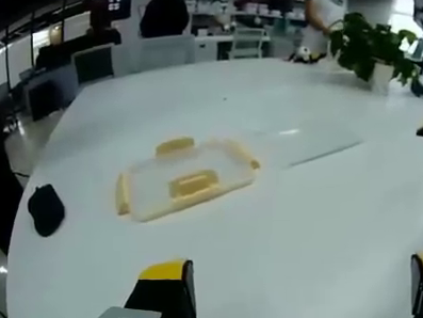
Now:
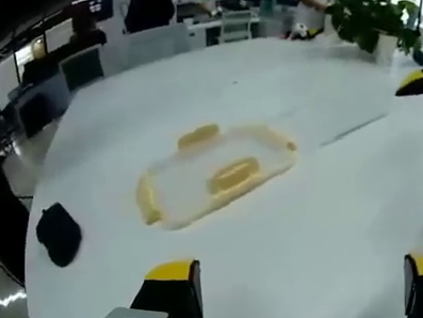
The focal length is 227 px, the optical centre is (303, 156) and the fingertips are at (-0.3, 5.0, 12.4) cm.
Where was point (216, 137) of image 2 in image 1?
[190, 148]
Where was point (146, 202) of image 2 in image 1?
[121, 195]
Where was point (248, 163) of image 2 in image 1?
[207, 176]
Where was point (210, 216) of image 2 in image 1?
[171, 215]
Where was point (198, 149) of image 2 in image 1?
[172, 157]
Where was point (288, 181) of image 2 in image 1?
[247, 195]
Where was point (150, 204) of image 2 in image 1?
[124, 198]
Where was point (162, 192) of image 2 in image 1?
[136, 189]
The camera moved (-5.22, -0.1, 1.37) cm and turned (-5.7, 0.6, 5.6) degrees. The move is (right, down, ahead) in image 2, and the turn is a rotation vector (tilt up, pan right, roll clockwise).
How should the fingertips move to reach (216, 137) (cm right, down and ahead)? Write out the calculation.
Match in image 1: (190, 148)
Lens distortion: too large to triangulate
Depth ≈ 29.7 cm
Right of the camera ≈ -11.9 cm
Down from the camera ≈ -2.7 cm
From the fingertips = (right, down, depth) − fingertips = (-11.9, -2.7, 29.7) − (-0.3, 5.0, 12.4) = (-11.6, -7.7, 17.3) cm
Would the fingertips close on that exact spot? no
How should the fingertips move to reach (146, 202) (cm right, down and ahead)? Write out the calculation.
Match in image 1: (121, 195)
Lens distortion: too large to triangulate
Depth ≈ 20.1 cm
Right of the camera ≈ -17.1 cm
Down from the camera ≈ 5.0 cm
From the fingertips = (right, down, depth) − fingertips = (-17.1, 5.0, 20.1) − (-0.3, 5.0, 12.4) = (-16.8, 0.0, 7.7) cm
Would the fingertips close on that exact spot? no
